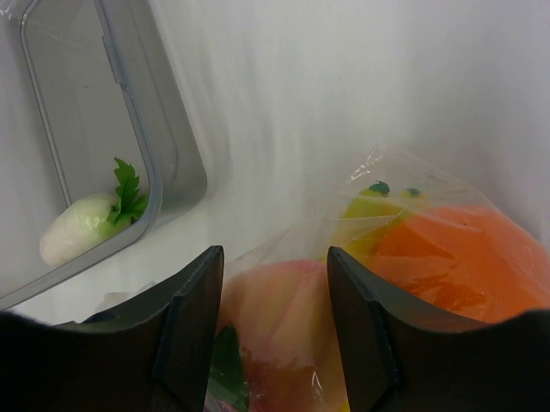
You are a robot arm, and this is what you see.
Operator: If this photo were rotated 180 degrees, which side of the radish seen at (100, 215) would the orange seen at (462, 257) be on: left or right?
Robot: Left.
Operator: Is the x-value of the radish seen at (100, 215) larger than that of the orange seen at (462, 257) in the image?
Robot: No.
Operator: Towing the radish seen at (100, 215) and the orange seen at (462, 257) away from the lens together, is the orange seen at (462, 257) the trailing one?
Robot: Yes.
Operator: If the lens is focused on the orange seen at (462, 257), should I tell the photographer to turn the focus nearer or farther to sharpen the radish seen at (100, 215)?
Robot: Farther.
